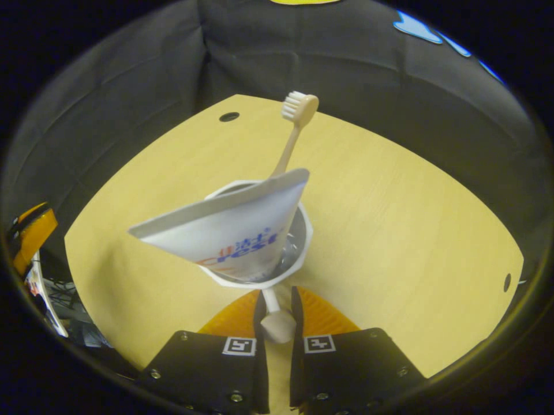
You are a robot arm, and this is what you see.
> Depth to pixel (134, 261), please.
247 millimetres
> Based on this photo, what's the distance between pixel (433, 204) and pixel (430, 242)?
90 millimetres
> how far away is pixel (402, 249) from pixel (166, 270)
363 millimetres
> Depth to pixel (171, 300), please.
211 millimetres
